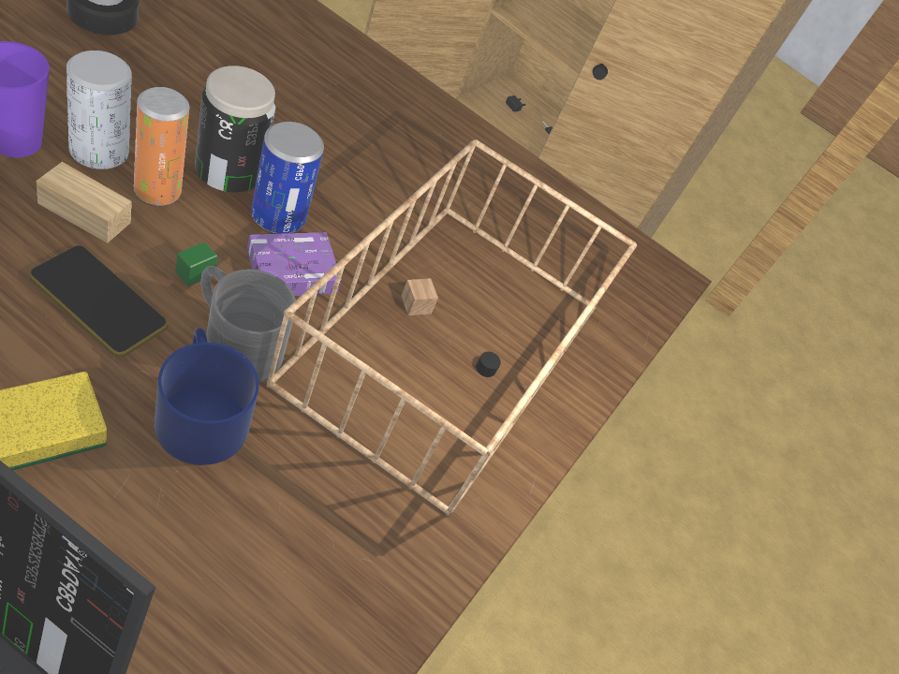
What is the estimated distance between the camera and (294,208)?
1038 millimetres

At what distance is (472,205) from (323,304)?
286 millimetres

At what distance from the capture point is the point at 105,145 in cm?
102.0

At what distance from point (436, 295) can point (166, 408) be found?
0.355m

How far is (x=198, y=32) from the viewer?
1.255 m

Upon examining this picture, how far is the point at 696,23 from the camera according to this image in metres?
1.537

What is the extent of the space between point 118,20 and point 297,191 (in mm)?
398

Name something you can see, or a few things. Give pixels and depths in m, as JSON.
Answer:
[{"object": "box", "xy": [294, 258], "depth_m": 1.020}]

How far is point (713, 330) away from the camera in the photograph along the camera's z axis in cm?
217.1

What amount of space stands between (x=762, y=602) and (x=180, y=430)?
1.322 metres

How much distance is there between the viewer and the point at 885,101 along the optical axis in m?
1.742

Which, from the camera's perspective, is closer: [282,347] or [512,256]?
[282,347]

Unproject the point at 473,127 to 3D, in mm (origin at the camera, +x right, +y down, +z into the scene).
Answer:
(35, -304, 1309)

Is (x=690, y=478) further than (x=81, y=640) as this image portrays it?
Yes

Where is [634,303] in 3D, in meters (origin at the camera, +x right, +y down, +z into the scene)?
(0.243, -0.044, 1.182)

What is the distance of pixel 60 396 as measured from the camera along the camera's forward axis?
0.829 meters

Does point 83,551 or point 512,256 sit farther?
point 512,256

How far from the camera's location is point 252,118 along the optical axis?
39.64 inches
